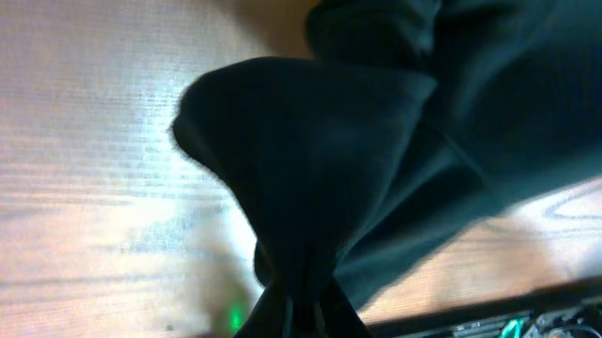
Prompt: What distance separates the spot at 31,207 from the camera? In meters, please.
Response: 0.191 m

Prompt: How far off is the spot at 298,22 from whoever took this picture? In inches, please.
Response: 6.8 in

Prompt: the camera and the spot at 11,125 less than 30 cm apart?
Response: yep

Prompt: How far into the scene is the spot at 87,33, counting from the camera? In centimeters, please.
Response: 15.2 cm

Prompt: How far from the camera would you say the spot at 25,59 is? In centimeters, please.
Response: 15.1 cm

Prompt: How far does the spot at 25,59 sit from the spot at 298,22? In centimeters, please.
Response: 14.1 cm

